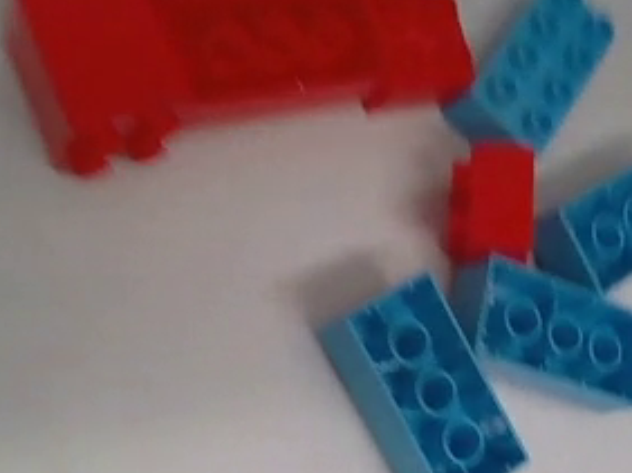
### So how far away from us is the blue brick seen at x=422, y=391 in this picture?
24.7cm

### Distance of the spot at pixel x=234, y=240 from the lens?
25.6cm

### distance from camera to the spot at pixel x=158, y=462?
23.1cm

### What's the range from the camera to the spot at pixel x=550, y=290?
26.9cm

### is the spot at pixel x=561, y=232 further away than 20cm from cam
yes

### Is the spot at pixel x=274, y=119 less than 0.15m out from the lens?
no

